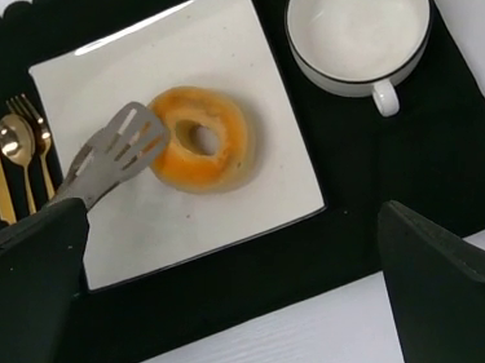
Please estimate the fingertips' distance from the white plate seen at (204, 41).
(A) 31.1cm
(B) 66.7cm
A
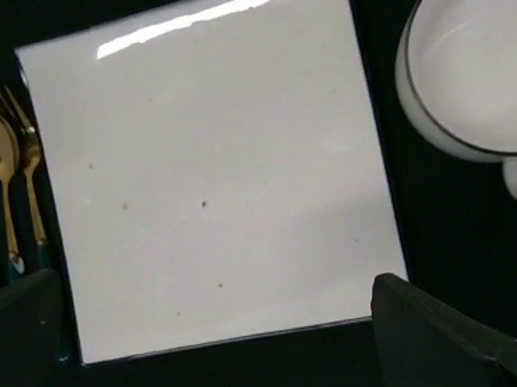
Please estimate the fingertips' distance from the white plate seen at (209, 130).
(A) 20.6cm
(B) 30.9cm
A
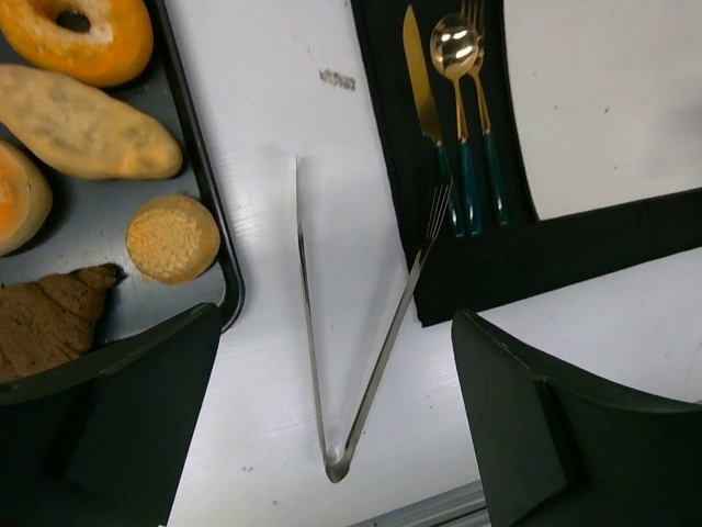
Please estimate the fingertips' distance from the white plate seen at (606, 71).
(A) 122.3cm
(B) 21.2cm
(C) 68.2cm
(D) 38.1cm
D
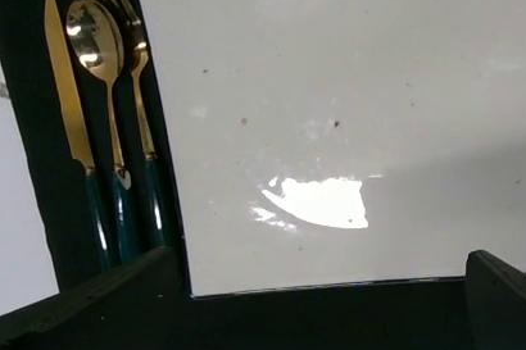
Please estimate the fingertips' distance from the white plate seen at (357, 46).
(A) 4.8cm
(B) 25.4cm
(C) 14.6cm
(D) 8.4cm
C
